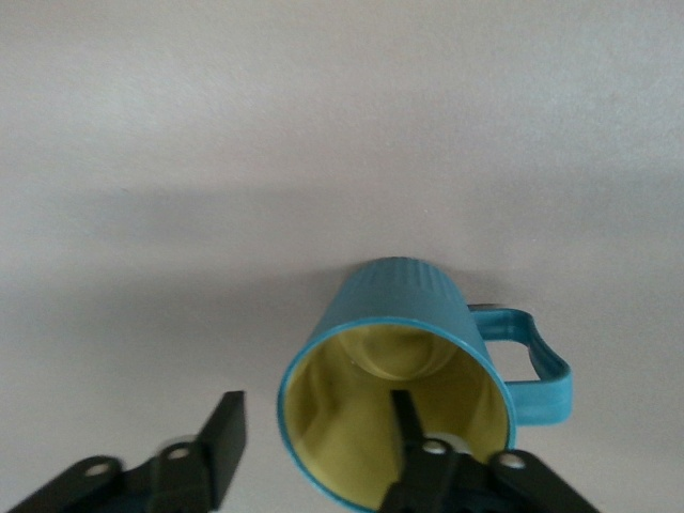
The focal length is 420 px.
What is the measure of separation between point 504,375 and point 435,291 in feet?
0.286

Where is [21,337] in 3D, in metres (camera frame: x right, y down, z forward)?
(-0.224, 0.055, 0.285)

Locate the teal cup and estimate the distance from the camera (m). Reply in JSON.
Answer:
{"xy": [412, 374], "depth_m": 0.221}

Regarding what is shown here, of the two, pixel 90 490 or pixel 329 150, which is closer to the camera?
pixel 90 490

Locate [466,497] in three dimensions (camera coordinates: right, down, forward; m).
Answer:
(0.030, 0.060, 0.102)

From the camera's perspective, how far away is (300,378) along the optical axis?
172 mm

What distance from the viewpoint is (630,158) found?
7.63 inches

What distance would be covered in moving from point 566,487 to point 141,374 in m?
0.261

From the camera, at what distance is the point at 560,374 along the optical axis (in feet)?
0.548

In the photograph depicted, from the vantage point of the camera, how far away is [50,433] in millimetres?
302

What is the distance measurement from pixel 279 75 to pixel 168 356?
0.609 ft

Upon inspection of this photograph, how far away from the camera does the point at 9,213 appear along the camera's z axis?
0.260 metres

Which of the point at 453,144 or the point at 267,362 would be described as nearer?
the point at 453,144

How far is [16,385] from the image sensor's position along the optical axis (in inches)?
11.65

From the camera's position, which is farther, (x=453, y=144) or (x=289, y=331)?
(x=289, y=331)

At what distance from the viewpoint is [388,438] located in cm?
18.5

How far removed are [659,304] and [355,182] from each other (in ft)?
0.550

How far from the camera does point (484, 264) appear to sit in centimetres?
21.7
